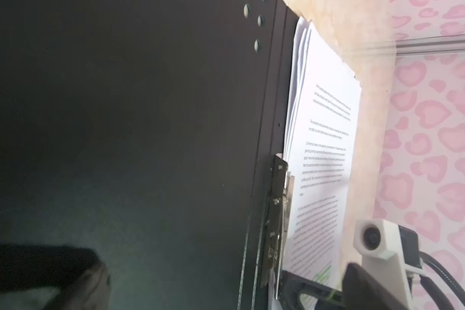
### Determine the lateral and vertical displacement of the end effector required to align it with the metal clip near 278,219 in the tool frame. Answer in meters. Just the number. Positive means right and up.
(0.044, -0.058)

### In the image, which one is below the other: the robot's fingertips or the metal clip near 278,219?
the robot's fingertips

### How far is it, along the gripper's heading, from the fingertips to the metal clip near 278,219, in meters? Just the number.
0.085

